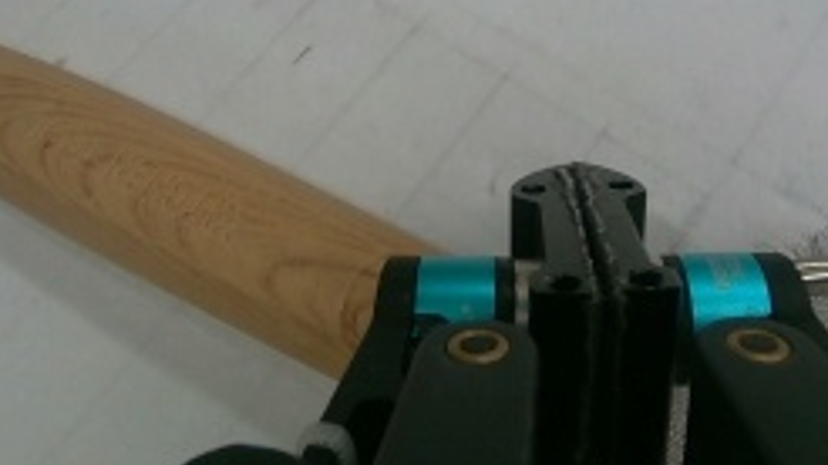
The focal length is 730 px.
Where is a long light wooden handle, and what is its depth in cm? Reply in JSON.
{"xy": [122, 193], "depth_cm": 11.1}
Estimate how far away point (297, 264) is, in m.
0.104
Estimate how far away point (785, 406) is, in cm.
6.1
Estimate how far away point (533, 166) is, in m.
0.122
